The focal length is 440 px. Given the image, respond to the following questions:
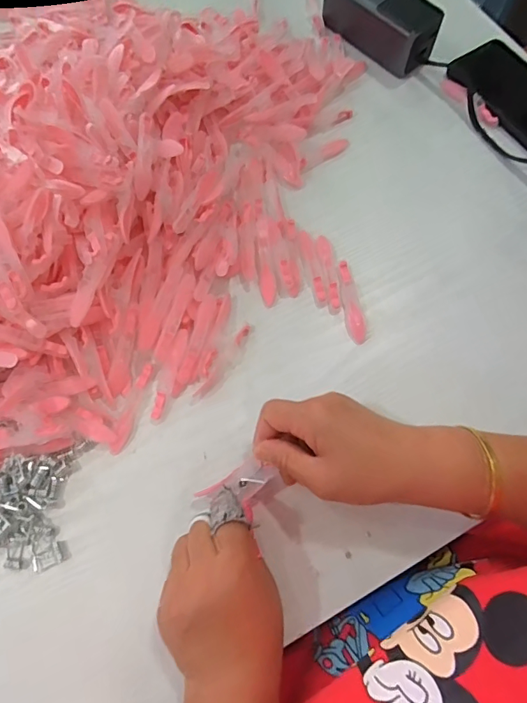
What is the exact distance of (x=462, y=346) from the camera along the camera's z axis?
0.381 meters

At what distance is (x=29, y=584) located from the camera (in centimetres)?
32.6

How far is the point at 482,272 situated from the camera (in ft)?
1.321

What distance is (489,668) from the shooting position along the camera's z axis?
218mm

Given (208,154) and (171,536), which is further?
(208,154)

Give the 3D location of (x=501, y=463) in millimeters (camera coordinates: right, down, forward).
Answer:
(150, 71, 276)

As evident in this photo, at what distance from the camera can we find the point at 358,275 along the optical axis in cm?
40.5

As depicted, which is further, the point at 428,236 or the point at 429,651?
the point at 428,236

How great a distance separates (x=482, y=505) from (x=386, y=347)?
0.150 meters

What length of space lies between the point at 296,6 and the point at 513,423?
521 mm

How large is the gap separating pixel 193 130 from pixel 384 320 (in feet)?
0.847

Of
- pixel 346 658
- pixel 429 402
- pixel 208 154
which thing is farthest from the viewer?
pixel 208 154

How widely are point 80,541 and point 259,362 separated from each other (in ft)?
0.653

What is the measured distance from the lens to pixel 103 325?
373mm

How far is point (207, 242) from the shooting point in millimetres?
392

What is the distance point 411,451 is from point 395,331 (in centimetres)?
13.9

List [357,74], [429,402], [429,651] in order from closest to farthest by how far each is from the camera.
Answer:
[429,651] → [429,402] → [357,74]

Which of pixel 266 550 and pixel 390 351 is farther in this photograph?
pixel 390 351

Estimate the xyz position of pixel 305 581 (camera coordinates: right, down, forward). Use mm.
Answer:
(31, 170, 323)

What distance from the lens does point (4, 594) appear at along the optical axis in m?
0.325

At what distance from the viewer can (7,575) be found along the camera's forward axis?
12.91 inches

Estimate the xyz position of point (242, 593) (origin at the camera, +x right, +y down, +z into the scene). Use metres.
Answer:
(-0.013, 0.149, 0.269)

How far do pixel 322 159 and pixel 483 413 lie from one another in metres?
0.289
